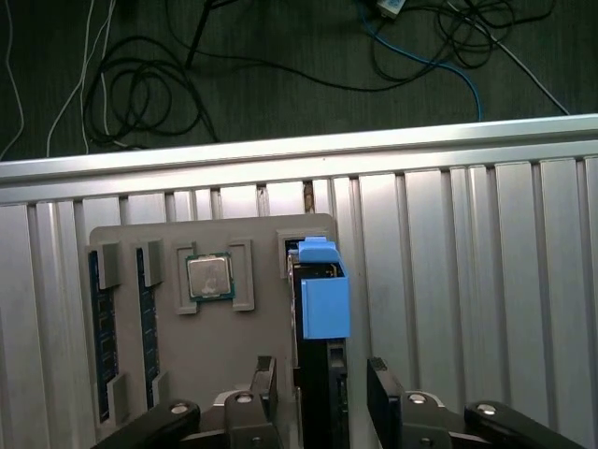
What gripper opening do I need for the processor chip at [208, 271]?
1.3 inches
